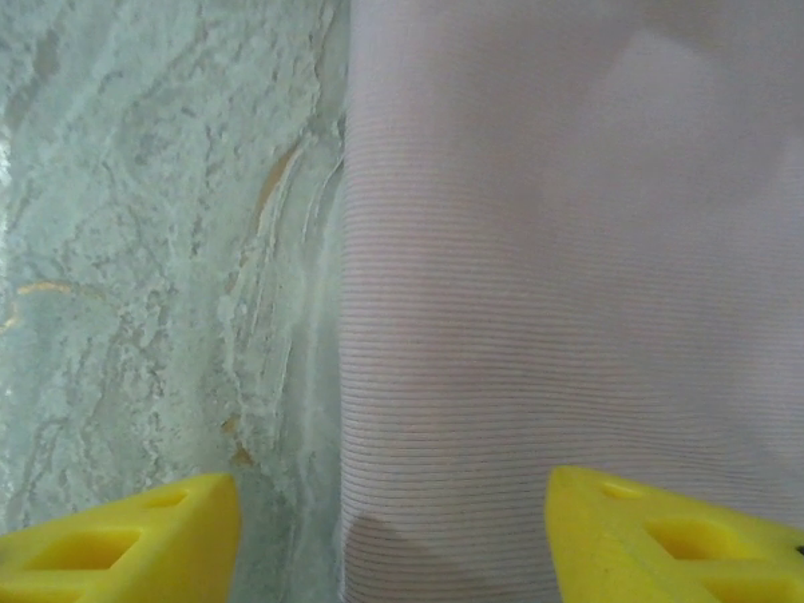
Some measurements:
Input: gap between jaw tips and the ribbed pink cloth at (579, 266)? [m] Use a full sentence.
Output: The distance separating the ribbed pink cloth from the fingertips is 0.075 m.
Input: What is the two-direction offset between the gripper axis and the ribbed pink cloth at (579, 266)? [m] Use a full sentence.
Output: The sideways and vertical offset from the gripper's axis to the ribbed pink cloth at (579, 266) is 0.048 m right and 0.023 m up.
